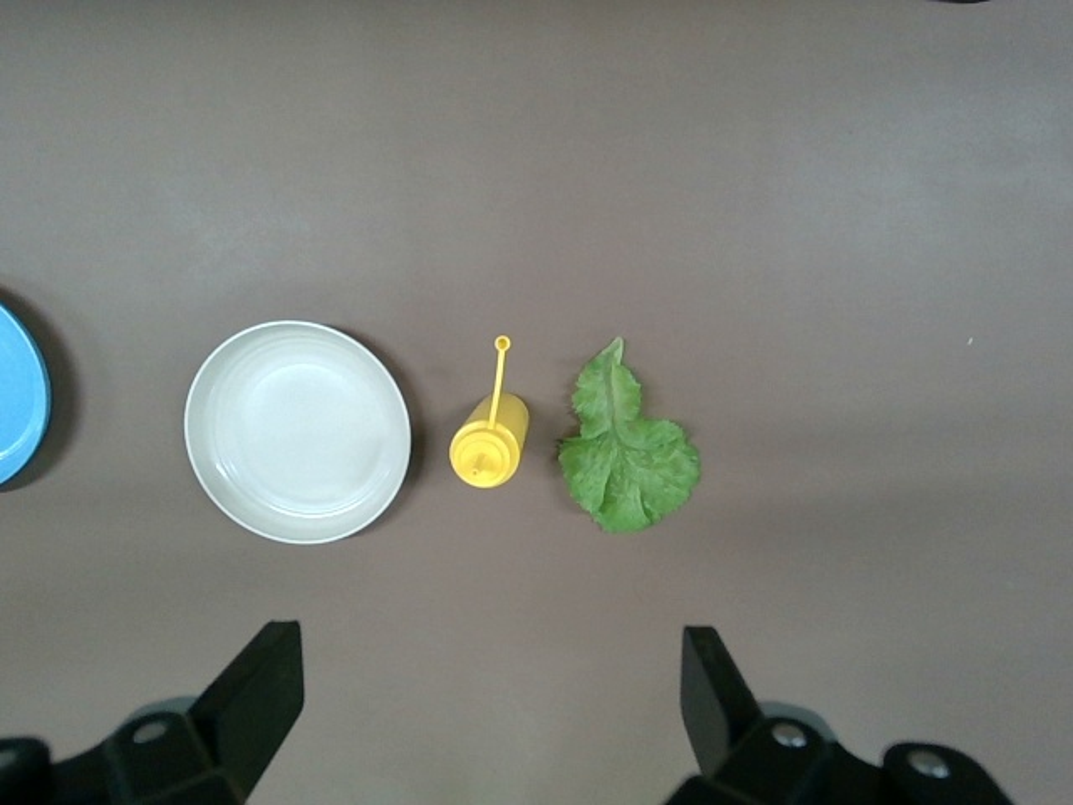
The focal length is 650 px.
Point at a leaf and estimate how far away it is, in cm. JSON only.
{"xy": [631, 468], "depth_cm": 57.4}
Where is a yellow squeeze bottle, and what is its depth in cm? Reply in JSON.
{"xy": [487, 445], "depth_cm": 43.0}
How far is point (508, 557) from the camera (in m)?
0.604
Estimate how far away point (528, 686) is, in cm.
62.5
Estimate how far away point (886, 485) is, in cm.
58.3
